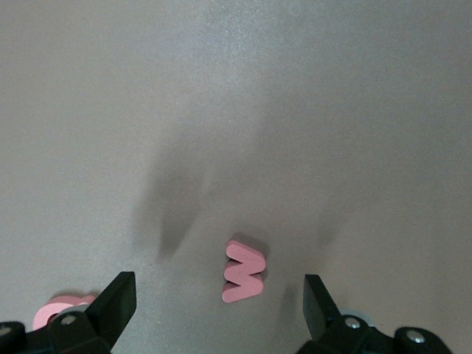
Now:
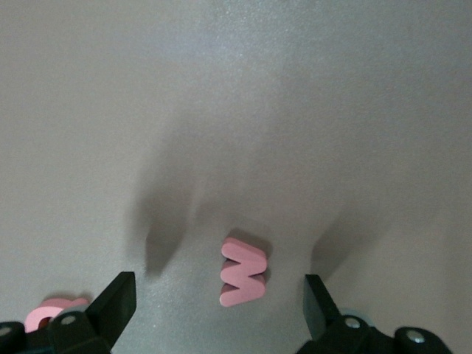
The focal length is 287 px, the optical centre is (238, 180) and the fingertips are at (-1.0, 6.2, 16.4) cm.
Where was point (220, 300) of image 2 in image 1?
[222, 297]
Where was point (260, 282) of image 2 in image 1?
[259, 281]
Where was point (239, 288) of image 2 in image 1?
[240, 286]
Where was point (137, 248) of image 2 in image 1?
[141, 247]
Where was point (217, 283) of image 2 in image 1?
[220, 281]
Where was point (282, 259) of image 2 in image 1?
[278, 260]
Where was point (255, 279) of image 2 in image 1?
[255, 277]
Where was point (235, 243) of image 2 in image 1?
[237, 245]
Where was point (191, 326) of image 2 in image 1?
[193, 322]
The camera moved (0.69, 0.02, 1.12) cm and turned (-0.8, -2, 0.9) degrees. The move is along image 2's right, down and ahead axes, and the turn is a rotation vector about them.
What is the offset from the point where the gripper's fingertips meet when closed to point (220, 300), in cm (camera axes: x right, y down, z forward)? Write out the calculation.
Same point in image 1: (222, 297)
Lens distortion: small
Corrected for the turn = (222, 297) rotated by (0.8, 2, -0.9) degrees = (234, 292)
Parallax in x = 234 - 220 = 14 px
Pixels from centre = 234 - 238 = -4 px
Depth = (focal length * move right - pixels from centre * move ahead) / parallax = (287 * 0.69 - (-4) * 1.12) / 14 = (198.03 - (-4.48)) / 14 = 202.51 / 14 = 14.5 cm
Right of the camera = (x - centre x) * depth / focal length = (220 - 238) * 14.5 / 287 = -0.9 cm
Down from the camera = (y - centre y) * depth / focal length = (300 - 180) * 14.5 / 287 = 6.1 cm
From the fingertips = (right, down, depth) - fingertips = (-0.9, 6.1, 14.5) - (-1.0, 6.2, 16.4) = (0.1, -0.1, -1.9) cm
Between the fingers? yes
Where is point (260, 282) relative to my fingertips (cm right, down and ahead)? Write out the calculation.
Same point in image 1: (259, 281)
Lens distortion: small, but the shift is too small to rely on once the turn is undone
Estimated depth ≈ 14.8 cm
Right of the camera = (x - centre x) * depth / focal length = (260 - 238) * 14.8 / 287 = 1.1 cm
Down from the camera = (y - centre y) * depth / focal length = (282 - 180) * 14.8 / 287 = 5.3 cm
From the fingertips = (right, down, depth) - fingertips = (1.1, 5.3, 14.8) - (-1.0, 6.2, 16.4) = (2.1, -0.9, -1.6) cm
Between the fingers? maybe
